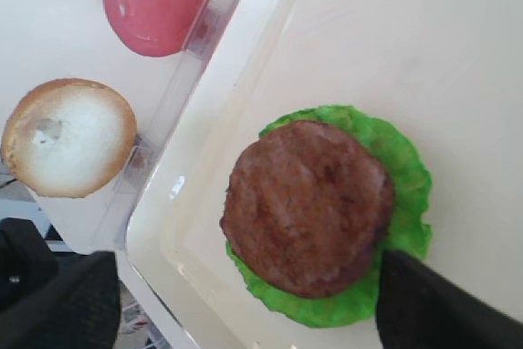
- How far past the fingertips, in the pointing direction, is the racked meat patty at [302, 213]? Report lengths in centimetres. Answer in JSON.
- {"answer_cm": 9.4}
